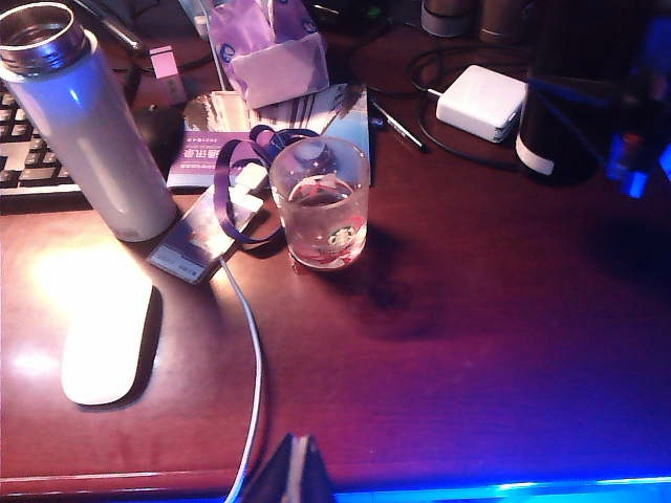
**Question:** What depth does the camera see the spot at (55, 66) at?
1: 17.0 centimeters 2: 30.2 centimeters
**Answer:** 2

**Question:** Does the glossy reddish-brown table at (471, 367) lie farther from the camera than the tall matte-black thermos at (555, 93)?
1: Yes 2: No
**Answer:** 1

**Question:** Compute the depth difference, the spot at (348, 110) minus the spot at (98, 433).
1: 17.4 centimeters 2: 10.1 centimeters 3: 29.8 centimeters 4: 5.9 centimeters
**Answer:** 1

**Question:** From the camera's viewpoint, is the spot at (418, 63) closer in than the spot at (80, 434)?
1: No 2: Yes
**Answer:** 1

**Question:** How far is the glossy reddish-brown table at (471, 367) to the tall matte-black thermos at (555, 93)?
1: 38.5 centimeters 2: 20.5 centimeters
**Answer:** 2

